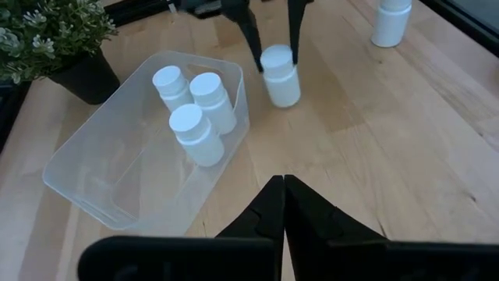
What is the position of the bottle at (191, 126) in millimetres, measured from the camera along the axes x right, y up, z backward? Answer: (-59, 17, -247)
